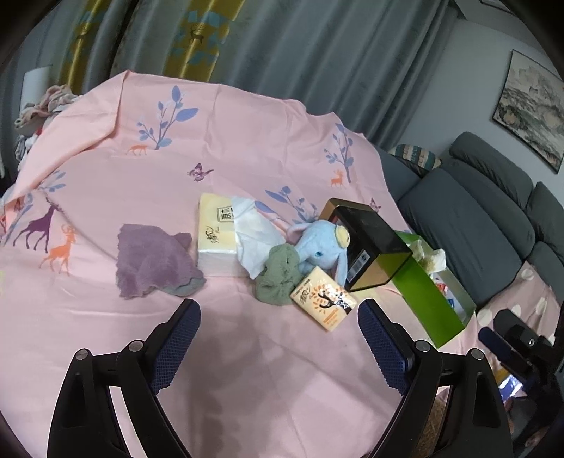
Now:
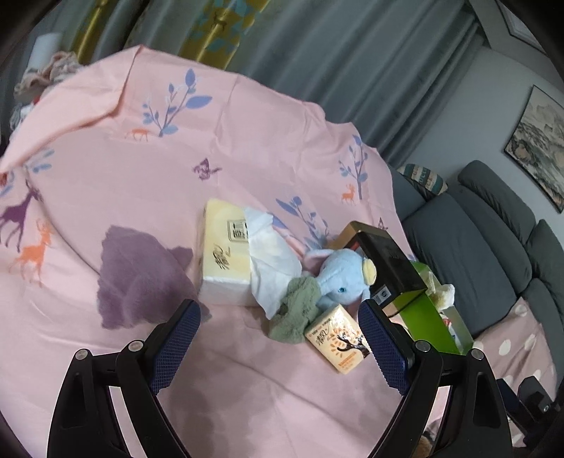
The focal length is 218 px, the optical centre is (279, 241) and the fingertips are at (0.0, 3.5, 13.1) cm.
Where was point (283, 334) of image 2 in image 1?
[271, 296]
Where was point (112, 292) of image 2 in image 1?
[128, 271]
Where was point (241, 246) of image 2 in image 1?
[228, 225]
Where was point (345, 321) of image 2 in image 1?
[325, 280]
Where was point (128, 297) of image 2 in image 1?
[140, 271]
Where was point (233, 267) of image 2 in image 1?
[222, 240]
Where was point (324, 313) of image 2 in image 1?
[305, 275]
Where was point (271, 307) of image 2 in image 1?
[254, 269]
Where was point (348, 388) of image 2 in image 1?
[340, 346]
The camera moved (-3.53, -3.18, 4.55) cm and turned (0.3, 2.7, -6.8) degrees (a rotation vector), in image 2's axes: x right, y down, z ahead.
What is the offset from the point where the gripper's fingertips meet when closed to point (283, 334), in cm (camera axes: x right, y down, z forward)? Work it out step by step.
Same point in image 1: (271, 296)
Lens distortion: too large to triangulate
Depth by eye ≈ 21.3 cm
Right of the camera ≈ 0.4 cm
Down from the camera ≈ 9.7 cm
Offset = (right, down, depth) - fingertips = (0.4, 9.7, 21.3) - (0.0, 3.5, 13.1) = (0.4, 6.2, 8.2) cm
Is that point where the fingertips would close? no
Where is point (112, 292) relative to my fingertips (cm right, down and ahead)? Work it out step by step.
Same point in image 1: (128, 271)
Lens distortion: too large to triangulate
Depth by eye ≈ 14.4 cm
Right of the camera ≈ -14.5 cm
Down from the camera ≈ 4.5 cm
Offset = (right, down, depth) - fingertips = (-14.5, 4.5, 14.4) - (0.0, 3.5, 13.1) = (-14.5, 1.0, 1.3) cm
Is that point where the fingertips would close? no
